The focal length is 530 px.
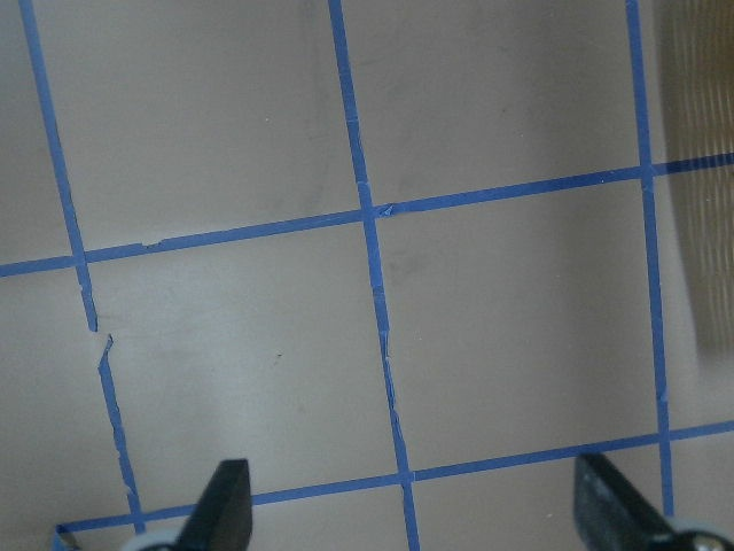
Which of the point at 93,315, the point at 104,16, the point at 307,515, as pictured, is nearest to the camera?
the point at 104,16

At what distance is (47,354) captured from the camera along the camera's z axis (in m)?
0.46

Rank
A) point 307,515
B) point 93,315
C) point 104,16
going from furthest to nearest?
1. point 307,515
2. point 93,315
3. point 104,16

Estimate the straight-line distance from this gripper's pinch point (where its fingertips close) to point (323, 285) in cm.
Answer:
30.4

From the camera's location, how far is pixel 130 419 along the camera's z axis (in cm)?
46.9

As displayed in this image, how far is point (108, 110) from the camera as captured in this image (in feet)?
1.42

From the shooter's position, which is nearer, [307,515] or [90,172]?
[90,172]

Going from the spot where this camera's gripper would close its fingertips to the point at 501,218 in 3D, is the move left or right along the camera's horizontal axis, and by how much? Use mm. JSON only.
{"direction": "right", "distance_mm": 100}

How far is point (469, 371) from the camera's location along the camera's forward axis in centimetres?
46.9

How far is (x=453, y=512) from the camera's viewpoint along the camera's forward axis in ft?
1.60

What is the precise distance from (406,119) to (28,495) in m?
0.47

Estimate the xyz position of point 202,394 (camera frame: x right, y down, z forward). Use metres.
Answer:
(-0.146, 0.104, 0.467)

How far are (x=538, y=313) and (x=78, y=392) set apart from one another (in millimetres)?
406

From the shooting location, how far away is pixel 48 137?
1.422 feet

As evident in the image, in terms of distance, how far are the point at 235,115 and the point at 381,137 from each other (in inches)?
4.72

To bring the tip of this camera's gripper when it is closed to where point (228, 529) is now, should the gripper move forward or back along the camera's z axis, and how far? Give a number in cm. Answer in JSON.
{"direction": "back", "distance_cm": 3.7}

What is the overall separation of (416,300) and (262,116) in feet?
0.65

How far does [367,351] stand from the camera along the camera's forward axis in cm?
46.5

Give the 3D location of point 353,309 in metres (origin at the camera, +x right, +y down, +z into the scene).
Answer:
(-0.013, 0.029, 0.459)

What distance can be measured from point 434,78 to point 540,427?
31.6cm

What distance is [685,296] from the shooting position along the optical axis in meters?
0.46

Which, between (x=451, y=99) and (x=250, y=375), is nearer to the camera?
(x=451, y=99)

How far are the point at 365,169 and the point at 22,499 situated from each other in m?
0.43

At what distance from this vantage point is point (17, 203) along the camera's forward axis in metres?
0.44

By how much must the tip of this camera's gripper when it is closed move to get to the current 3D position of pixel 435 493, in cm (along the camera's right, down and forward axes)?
(4.8, 14.0, 32.5)

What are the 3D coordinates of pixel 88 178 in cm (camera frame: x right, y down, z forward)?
(-23.1, -8.0, 43.9)
